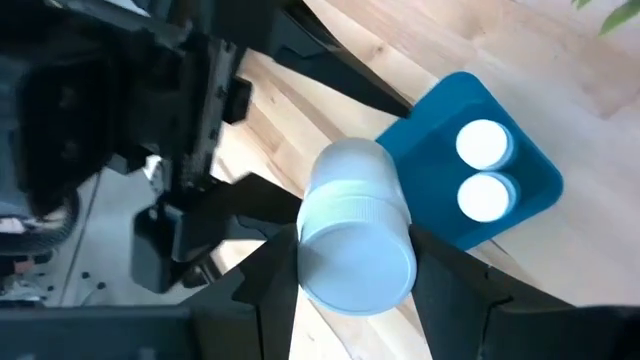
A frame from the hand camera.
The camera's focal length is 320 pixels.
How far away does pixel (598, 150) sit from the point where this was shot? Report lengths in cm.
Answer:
26 centimetres.
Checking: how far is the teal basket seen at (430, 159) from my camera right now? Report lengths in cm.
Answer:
34 centimetres.
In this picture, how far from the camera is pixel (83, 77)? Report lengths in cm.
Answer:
10 centimetres.
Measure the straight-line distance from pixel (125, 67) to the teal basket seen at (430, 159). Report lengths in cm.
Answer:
29 centimetres.
